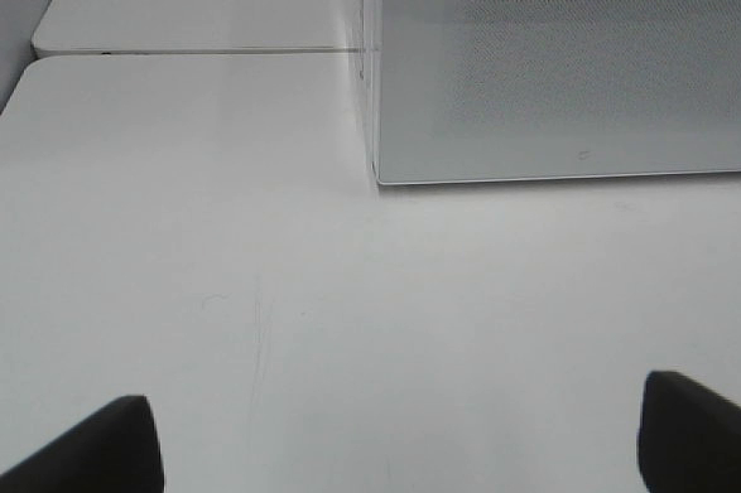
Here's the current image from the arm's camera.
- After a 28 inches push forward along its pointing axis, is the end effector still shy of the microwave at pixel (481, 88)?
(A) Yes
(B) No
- (B) No
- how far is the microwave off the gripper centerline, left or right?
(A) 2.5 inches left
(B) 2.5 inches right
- (B) 2.5 inches right
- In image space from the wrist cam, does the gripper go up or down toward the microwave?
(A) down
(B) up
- (B) up
